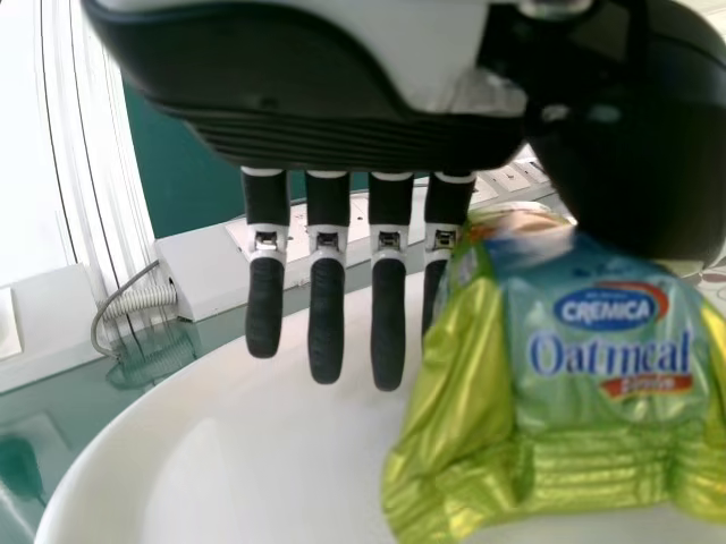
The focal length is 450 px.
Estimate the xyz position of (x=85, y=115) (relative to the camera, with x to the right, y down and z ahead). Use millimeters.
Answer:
(-319, -164, 417)

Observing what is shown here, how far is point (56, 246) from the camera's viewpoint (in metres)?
0.394

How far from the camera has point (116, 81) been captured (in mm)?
440

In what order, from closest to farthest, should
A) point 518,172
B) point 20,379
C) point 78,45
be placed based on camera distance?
point 20,379
point 78,45
point 518,172

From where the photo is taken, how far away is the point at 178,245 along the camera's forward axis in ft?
1.467

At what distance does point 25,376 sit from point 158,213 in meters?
0.232

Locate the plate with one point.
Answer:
[260, 453]

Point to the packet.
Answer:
(601, 374)

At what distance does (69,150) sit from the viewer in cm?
40.6

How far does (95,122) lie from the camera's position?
42.4cm

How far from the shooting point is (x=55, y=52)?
0.399m

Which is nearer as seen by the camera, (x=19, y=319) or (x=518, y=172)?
(x=19, y=319)

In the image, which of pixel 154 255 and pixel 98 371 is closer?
pixel 98 371

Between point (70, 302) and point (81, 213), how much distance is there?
112 millimetres

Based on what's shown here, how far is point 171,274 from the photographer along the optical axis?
16.57 inches

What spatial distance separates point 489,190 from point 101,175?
1.870 feet

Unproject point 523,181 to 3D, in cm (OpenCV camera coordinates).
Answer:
(27.5, -14.6, 77.9)

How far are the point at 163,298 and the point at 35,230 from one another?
0.160 metres

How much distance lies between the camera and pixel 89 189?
418 mm
